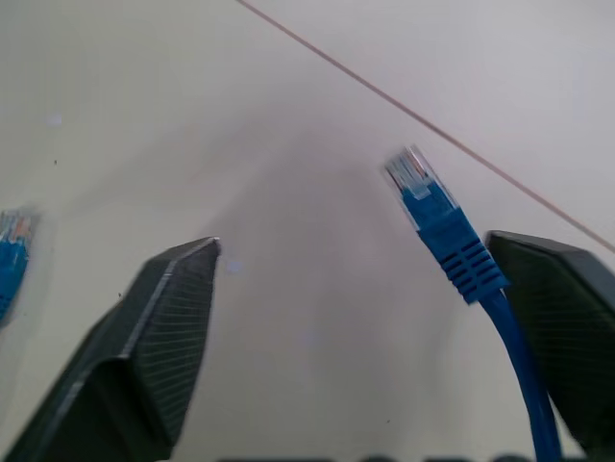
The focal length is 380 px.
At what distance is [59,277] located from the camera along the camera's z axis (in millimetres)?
124

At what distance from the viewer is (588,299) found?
63 mm

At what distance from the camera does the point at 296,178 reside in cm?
14.5

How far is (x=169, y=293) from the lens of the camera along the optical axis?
69mm

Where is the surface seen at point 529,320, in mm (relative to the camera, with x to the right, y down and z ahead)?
(47, 19, 78)

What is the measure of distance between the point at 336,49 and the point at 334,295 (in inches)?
4.75

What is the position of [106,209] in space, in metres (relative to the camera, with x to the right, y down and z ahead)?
(-0.070, -0.008, 0.133)

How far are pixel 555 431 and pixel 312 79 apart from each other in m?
0.151

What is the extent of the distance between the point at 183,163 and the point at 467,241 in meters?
0.104

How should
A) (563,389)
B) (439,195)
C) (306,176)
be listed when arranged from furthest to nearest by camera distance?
(306,176), (439,195), (563,389)

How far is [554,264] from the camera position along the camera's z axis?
0.231ft

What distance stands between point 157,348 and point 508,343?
7.1 centimetres

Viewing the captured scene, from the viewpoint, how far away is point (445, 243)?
96 mm

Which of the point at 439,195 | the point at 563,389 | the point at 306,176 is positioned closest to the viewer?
the point at 563,389

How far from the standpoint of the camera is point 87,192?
13.5 cm

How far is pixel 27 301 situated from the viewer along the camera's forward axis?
0.120 m

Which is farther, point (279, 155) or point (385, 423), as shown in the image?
point (279, 155)

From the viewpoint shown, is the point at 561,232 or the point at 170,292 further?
the point at 561,232

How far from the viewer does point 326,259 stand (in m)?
0.128

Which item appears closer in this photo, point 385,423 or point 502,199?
point 385,423

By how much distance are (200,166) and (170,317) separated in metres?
0.087

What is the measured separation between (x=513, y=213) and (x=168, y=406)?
0.143 metres

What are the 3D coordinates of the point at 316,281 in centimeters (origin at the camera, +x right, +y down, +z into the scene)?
(0.4, 1.7, 12.4)
